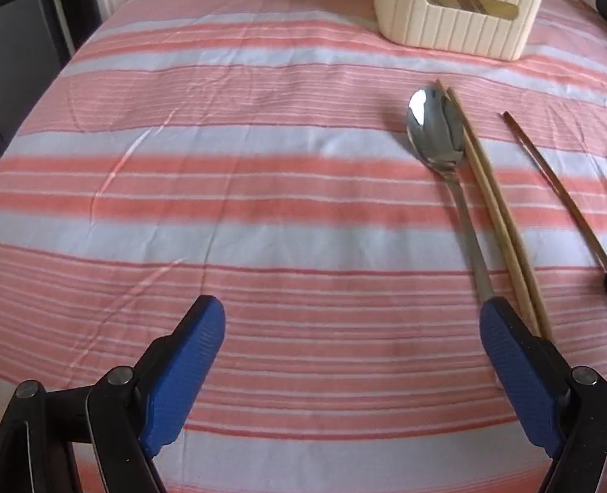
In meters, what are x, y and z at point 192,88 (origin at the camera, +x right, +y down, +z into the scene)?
(-0.093, -0.124, 0.265)

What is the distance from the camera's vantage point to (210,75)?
27.4cm

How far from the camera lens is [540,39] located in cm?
33.2

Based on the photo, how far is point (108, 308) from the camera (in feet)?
0.56

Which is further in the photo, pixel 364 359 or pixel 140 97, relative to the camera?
pixel 140 97

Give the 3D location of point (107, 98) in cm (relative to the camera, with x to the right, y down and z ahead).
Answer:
(-17.4, -12.0, 26.3)

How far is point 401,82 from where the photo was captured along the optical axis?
0.881 feet

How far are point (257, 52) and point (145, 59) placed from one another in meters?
0.11

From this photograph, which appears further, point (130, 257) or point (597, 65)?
point (597, 65)

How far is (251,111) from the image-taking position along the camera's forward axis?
0.816ft

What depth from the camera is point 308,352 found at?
162mm

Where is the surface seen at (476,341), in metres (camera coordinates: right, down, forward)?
(0.083, 0.049, 0.161)

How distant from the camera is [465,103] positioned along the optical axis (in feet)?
0.83

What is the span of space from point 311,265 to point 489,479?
0.453 ft

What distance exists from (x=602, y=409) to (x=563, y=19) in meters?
0.63

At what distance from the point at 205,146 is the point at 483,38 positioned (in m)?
0.28

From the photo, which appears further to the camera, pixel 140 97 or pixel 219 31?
pixel 219 31

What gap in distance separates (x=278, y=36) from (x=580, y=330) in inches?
13.53

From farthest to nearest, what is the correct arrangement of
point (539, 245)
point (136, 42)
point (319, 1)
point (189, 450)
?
point (319, 1) → point (136, 42) → point (539, 245) → point (189, 450)

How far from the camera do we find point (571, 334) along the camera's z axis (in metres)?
0.16

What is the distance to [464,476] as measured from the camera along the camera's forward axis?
0.13 metres

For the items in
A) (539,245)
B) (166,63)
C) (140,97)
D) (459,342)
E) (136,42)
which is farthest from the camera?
(136,42)

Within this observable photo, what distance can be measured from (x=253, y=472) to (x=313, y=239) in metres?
0.12
